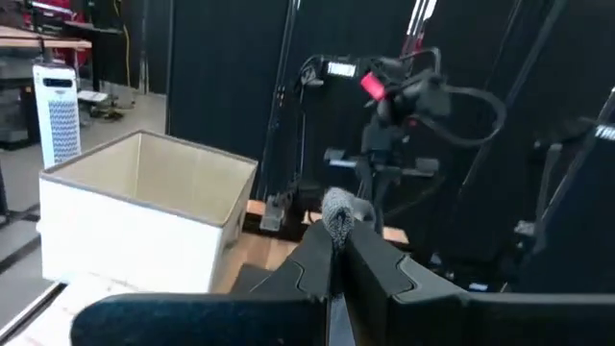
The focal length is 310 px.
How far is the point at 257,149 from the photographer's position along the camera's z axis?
1.450 m

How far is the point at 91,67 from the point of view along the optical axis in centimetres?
342.5

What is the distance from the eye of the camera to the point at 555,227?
1627 millimetres

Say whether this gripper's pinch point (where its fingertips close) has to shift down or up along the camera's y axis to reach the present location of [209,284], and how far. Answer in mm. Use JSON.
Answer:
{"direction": "down", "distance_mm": 164}

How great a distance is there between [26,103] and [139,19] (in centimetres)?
152.2

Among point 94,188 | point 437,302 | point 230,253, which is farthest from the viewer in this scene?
point 230,253

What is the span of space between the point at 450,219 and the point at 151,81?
3.544 m

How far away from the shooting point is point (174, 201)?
2.476 ft

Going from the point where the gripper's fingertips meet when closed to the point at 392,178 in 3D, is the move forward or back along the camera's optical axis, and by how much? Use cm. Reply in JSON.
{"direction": "forward", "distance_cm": 38.4}

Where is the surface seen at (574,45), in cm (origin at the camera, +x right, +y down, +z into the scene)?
(103.1, -50.9, 120.2)

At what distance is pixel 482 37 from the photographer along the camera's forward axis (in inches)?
48.73

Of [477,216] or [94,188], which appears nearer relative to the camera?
[94,188]

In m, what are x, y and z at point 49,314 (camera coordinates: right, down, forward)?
(-0.380, 0.202, 0.449)

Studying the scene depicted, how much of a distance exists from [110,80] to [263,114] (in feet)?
10.370

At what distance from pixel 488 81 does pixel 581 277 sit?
4.211 feet

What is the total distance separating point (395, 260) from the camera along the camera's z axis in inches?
2.79

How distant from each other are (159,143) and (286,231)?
1.245 feet

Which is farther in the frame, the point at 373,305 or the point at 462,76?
the point at 462,76

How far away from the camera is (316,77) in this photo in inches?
28.29

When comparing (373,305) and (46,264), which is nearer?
(373,305)

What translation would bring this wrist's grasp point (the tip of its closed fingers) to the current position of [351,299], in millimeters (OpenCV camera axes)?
(1, 15, -25)

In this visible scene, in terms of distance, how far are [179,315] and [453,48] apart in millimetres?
1463

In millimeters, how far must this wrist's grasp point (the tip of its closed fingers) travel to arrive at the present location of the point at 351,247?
24

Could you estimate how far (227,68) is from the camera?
1342mm

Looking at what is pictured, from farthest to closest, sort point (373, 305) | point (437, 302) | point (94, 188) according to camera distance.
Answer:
point (94, 188)
point (373, 305)
point (437, 302)

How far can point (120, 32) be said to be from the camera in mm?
3397

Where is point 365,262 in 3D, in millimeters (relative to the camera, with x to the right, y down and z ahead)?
(13, 20, 72)
